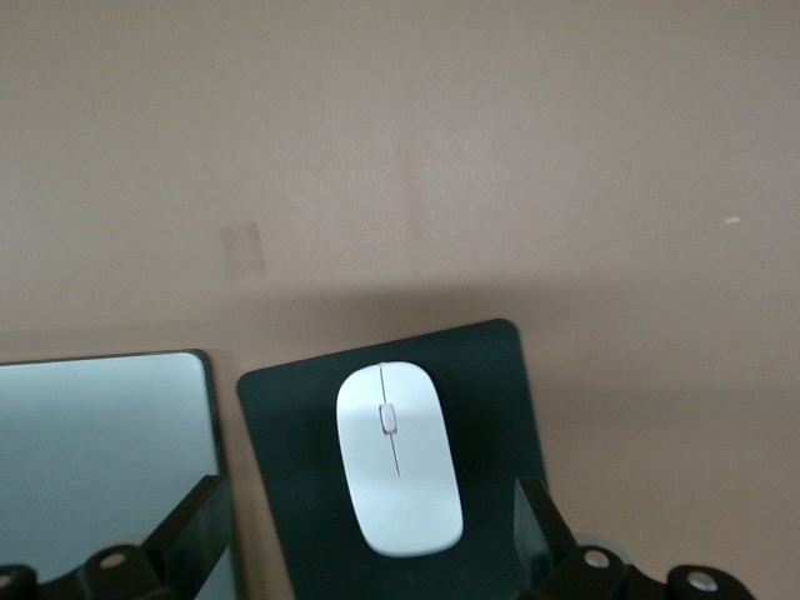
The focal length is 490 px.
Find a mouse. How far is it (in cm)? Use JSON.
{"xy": [390, 419], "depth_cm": 26.7}
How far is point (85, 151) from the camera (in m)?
0.27
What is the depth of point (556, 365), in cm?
27.3
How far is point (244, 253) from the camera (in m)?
0.27
